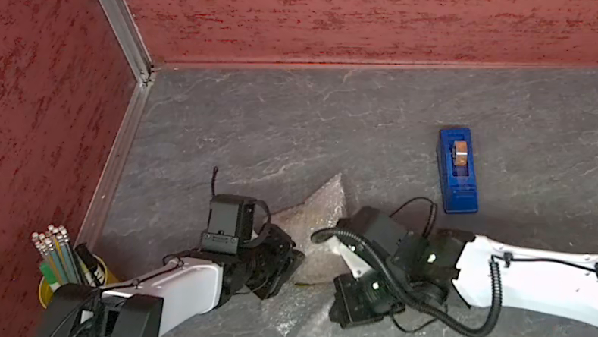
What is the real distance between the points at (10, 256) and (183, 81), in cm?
49.3
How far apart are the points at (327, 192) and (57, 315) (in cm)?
52.3
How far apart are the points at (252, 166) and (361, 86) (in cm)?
29.7
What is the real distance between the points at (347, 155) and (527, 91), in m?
0.424
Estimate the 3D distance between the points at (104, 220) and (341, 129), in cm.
47.2
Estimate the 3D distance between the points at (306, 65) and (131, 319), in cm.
84.7
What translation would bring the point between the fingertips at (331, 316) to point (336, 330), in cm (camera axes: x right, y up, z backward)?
0.2, -4.5, -6.5
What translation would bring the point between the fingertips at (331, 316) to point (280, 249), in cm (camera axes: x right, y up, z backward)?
-8.2, 9.1, -3.2
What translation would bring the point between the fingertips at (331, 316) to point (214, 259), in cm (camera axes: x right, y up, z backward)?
-13.5, 11.5, 12.2
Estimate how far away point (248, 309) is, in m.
0.891
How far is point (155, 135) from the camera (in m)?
1.123
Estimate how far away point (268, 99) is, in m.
1.185
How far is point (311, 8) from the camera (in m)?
1.147
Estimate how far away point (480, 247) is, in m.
0.600
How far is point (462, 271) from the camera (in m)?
0.587
